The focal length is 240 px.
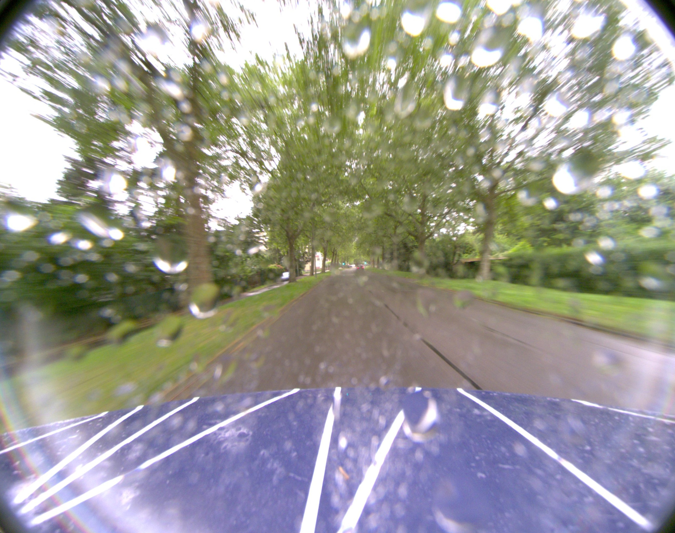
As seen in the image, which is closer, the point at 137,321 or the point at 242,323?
the point at 242,323

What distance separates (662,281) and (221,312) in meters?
17.9

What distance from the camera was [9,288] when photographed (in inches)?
276

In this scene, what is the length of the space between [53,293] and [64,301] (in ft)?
3.84

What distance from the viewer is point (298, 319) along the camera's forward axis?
7.52 meters

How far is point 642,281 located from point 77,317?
24354 mm

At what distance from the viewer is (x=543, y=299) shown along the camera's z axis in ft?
26.3

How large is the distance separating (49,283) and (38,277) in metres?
0.37

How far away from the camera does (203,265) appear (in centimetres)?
725

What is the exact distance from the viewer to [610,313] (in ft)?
18.9

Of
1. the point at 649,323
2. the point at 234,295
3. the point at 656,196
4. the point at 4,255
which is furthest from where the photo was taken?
the point at 656,196

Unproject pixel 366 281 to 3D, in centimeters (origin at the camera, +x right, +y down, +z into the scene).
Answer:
(242, 112, 2078)

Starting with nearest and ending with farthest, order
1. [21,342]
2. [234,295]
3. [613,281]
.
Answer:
[21,342] → [613,281] → [234,295]

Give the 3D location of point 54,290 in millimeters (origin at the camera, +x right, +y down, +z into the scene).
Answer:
(-9629, 731, 8031)

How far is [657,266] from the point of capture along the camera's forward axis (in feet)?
33.3

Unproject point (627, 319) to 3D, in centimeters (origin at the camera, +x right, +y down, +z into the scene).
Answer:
(636, 111, 522)

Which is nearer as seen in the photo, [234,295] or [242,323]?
[242,323]

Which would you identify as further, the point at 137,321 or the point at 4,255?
the point at 137,321

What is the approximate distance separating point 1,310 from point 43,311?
2.84 ft

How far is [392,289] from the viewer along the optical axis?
14.8m

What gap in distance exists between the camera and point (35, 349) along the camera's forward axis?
782 centimetres

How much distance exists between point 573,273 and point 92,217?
2531 centimetres

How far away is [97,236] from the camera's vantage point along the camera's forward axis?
9513 millimetres
